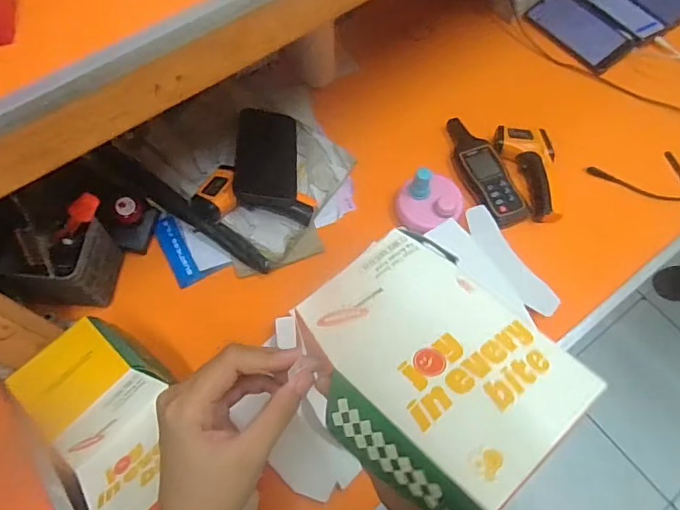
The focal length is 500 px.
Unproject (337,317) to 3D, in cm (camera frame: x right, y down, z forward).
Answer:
(-0.1, 3.7, 30.0)

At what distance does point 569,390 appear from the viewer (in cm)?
26.5

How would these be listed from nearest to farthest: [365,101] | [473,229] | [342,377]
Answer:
1. [342,377]
2. [473,229]
3. [365,101]

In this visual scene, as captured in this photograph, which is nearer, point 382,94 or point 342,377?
point 342,377

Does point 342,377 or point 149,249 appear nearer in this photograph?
point 342,377

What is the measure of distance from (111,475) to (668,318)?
1744 millimetres

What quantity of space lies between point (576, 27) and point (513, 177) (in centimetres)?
35.4

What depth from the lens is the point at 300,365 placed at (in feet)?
0.961

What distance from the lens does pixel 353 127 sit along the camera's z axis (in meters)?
0.847

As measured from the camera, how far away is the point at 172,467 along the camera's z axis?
27.5 cm

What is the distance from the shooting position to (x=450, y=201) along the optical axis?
2.224ft

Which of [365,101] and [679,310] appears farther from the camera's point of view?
[679,310]

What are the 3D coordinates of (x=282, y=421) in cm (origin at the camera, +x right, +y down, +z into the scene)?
(-3.3, 9.4, 28.7)

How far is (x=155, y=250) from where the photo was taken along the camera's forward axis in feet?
2.289

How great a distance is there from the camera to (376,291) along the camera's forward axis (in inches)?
12.06

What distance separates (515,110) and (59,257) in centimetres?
74.0

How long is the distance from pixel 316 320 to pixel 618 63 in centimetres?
79.7

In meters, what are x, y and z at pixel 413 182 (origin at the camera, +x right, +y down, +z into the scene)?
(0.101, -0.098, 0.690)

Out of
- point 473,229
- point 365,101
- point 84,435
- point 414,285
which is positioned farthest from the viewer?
point 365,101

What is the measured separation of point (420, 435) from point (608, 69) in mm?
820

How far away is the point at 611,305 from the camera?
0.644m

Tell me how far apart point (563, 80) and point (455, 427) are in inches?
31.15

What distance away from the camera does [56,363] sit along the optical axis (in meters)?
0.476
